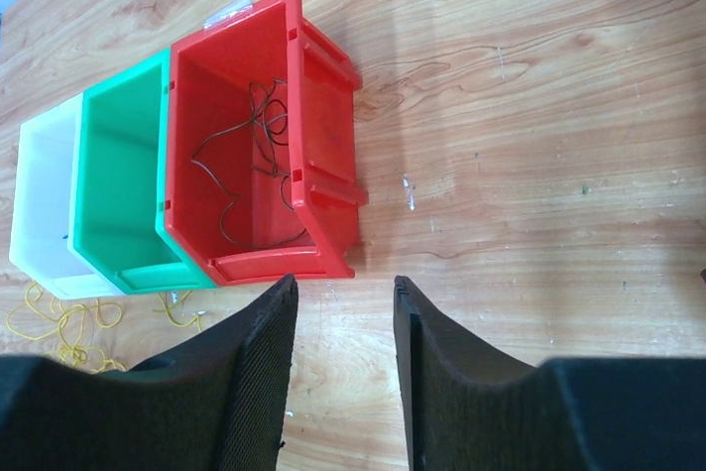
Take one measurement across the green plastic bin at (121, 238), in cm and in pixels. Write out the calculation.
True span ≈ 18.4 cm
Opposite edges: (108, 79), (148, 292)
Span in pixels = √((148 − 108)² + (292 − 79)²) = 217 px
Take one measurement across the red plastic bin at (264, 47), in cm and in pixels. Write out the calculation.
True span ≈ 13.1 cm
Opposite edges: (167, 144), (353, 135)
Span in pixels = √((353 − 167)² + (144 − 135)²) = 186 px
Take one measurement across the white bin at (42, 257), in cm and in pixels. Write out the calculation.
True span ≈ 18.5 cm
Opposite edges: (33, 118), (70, 299)
Span in pixels = √((70 − 33)² + (299 − 118)²) = 185 px
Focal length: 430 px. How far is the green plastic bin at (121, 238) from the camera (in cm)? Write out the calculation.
Distance from the camera = focal length × true span ÷ span in pixels = 430 × 18.4 ÷ 217 = 36.5 cm
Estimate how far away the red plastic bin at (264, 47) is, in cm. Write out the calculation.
Distance from the camera = focal length × true span ÷ span in pixels = 430 × 13.1 ÷ 186 = 30.3 cm
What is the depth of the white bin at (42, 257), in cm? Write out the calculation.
Distance from the camera = focal length × true span ÷ span in pixels = 430 × 18.5 ÷ 185 = 43.0 cm
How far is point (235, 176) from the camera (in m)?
0.343
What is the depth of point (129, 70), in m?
0.347
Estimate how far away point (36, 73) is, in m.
0.614
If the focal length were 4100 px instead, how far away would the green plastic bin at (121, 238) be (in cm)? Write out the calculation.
Distance from the camera = focal length × true span ÷ span in pixels = 4100 × 18.4 ÷ 217 = 347.6 cm
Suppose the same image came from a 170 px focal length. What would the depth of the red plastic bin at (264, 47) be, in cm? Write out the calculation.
Distance from the camera = focal length × true span ÷ span in pixels = 170 × 13.1 ÷ 186 = 12.0 cm
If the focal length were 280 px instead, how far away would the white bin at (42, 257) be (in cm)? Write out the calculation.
Distance from the camera = focal length × true span ÷ span in pixels = 280 × 18.5 ÷ 185 = 28.0 cm
